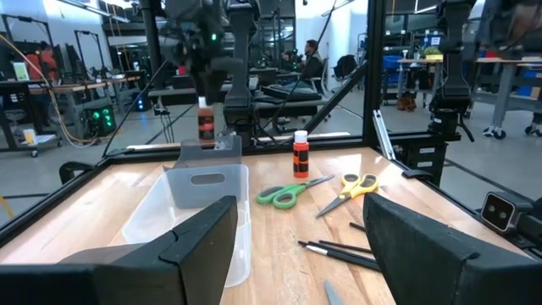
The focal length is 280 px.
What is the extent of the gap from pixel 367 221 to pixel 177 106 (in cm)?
131.7

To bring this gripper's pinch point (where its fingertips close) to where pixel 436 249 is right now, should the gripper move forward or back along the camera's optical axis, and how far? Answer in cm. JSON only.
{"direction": "back", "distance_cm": 4.4}

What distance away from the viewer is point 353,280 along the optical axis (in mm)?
316

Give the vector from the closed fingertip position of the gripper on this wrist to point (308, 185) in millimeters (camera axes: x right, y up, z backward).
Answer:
(62, -41, -450)

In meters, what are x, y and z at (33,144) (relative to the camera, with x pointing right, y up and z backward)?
(-3.222, 0.148, -3.644)

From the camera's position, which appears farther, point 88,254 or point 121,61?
point 121,61

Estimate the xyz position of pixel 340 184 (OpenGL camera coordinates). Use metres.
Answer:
(0.137, -0.059, -0.565)

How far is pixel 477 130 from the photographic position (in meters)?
3.570

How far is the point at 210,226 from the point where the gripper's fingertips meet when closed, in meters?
0.043

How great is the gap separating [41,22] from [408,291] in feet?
18.555

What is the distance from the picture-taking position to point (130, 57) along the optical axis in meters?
4.682

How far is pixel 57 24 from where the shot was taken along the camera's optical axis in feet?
14.127

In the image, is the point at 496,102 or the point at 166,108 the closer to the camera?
the point at 166,108

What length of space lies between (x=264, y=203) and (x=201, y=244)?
44.1cm

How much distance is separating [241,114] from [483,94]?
4.193m

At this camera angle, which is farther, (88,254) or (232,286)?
(232,286)

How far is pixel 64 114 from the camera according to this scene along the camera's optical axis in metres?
4.155

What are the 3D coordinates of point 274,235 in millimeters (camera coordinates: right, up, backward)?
(2, -120, -410)

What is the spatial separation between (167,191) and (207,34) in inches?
11.41

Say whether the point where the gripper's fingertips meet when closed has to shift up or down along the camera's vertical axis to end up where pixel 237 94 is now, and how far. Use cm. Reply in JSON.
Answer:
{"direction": "up", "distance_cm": 17.8}

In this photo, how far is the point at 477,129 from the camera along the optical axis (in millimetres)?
3609

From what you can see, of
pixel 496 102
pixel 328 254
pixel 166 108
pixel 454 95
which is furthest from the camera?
pixel 496 102

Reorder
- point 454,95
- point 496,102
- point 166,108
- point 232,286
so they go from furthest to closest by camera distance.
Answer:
point 496,102
point 166,108
point 454,95
point 232,286

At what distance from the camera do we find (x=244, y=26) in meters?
0.726

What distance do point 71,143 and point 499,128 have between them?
5731mm

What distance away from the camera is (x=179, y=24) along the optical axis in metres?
0.469

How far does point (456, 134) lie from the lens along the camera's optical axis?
797 millimetres
